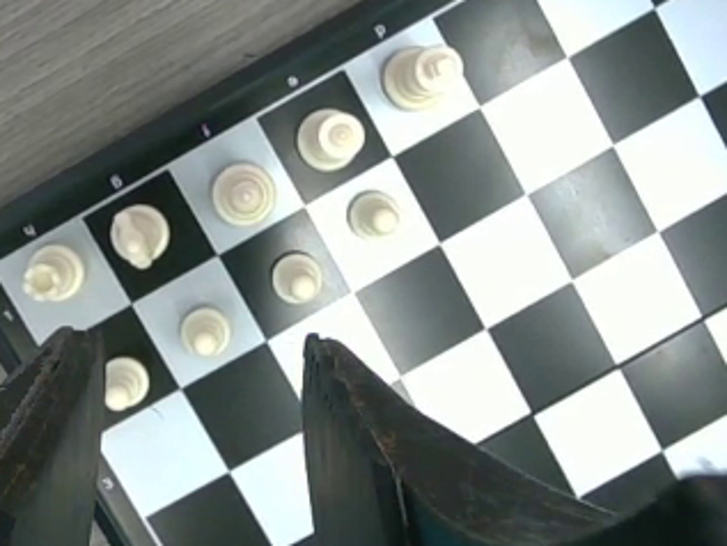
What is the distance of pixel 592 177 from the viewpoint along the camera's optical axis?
0.298 m

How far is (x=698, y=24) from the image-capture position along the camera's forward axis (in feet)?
0.979

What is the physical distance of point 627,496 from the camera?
313mm

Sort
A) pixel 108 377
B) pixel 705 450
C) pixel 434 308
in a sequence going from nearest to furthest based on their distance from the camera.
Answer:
1. pixel 108 377
2. pixel 434 308
3. pixel 705 450

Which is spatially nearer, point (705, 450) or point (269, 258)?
point (269, 258)

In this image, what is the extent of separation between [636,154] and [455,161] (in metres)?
0.058

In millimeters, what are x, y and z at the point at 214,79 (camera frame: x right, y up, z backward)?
(-49, 64, -291)

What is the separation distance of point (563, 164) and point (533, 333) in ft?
0.180

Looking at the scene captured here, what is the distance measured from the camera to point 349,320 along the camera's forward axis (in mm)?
291

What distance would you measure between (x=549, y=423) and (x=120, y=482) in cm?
14.0

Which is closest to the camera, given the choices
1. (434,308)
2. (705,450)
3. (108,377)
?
(108,377)

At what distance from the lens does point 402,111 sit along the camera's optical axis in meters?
0.285

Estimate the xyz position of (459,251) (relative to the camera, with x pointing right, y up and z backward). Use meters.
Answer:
(0.030, 0.007, -0.294)

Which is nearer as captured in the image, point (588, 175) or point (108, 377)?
point (108, 377)

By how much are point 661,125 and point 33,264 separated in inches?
7.96

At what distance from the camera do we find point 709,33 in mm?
299

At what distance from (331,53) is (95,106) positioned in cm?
7.9

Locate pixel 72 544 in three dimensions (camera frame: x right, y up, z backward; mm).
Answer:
(-37, -35, -111)

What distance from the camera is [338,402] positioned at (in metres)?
0.111

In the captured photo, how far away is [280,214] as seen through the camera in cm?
28.3

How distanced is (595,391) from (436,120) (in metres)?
0.102

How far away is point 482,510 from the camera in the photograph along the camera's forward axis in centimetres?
7.9
